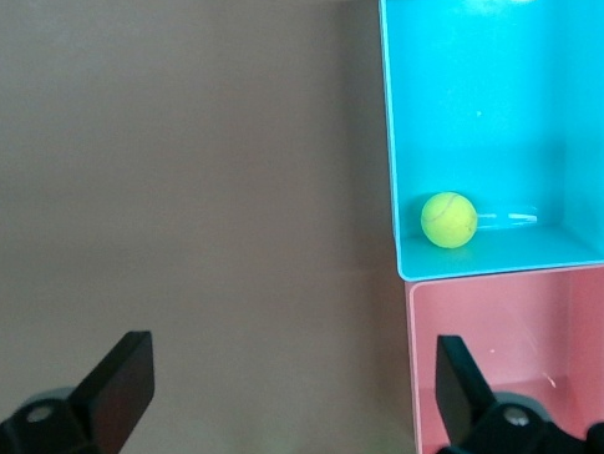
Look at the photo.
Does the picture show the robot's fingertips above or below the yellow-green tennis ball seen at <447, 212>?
The robot's fingertips appear below the yellow-green tennis ball seen at <447, 212> in the picture.
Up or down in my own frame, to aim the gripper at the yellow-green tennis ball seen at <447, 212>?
Move down.
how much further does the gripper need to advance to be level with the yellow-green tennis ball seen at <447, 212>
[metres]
About 0.405 metres.
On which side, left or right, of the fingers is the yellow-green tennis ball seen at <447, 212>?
Should be right.
